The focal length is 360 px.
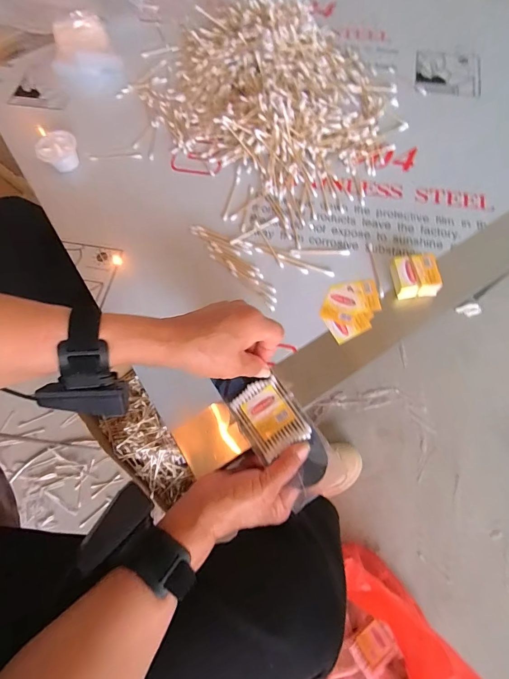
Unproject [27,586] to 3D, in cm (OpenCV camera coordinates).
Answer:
(-19.8, 21.5, 31.5)

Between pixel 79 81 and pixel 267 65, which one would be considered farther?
pixel 79 81

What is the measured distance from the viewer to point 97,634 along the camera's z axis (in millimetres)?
248

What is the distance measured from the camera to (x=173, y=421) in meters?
0.38

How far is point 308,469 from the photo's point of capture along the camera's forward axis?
350 mm

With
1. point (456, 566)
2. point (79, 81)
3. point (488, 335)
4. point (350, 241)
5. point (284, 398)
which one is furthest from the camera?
point (488, 335)

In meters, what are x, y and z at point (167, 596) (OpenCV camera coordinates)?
(-0.066, 0.194, 0.272)

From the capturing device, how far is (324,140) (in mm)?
483

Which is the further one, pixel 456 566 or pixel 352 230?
pixel 456 566

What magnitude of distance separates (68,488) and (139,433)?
0.20 metres

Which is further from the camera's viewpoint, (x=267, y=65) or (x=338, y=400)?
(x=338, y=400)

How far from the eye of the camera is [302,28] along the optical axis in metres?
0.51

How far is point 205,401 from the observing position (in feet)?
1.25

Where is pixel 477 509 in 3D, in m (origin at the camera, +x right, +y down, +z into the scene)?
(0.464, 0.355, 0.753)

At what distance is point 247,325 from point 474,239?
0.54m

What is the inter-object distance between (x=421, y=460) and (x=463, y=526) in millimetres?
142

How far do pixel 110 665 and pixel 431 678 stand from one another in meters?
0.33

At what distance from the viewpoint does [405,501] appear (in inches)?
29.90

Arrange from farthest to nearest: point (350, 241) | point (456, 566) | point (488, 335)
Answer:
1. point (488, 335)
2. point (456, 566)
3. point (350, 241)

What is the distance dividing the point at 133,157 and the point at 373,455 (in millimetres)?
723

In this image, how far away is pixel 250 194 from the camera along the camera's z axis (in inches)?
18.58

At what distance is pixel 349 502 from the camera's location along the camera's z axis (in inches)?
29.76

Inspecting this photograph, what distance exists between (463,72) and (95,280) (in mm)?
611
